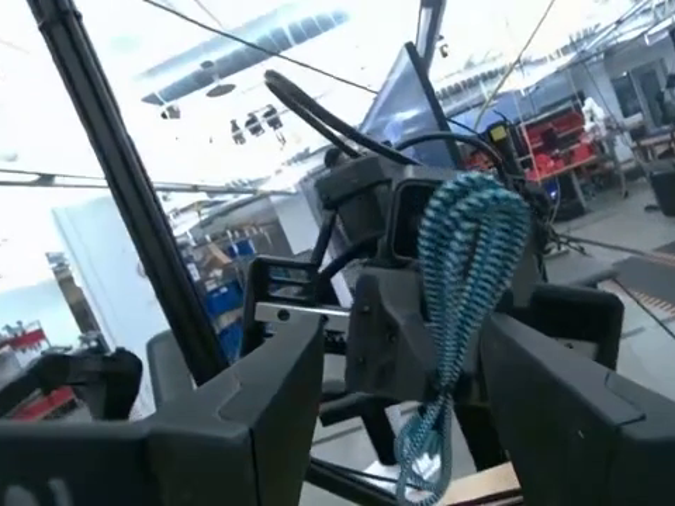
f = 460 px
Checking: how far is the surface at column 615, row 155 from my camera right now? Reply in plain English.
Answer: Approximately 4.36 m.
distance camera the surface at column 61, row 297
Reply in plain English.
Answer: About 4.12 m.
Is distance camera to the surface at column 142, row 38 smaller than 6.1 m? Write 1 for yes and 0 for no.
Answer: 1
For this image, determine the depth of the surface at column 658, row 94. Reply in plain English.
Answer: I'd estimate 4.10 m.
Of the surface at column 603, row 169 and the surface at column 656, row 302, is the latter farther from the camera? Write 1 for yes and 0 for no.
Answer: 0
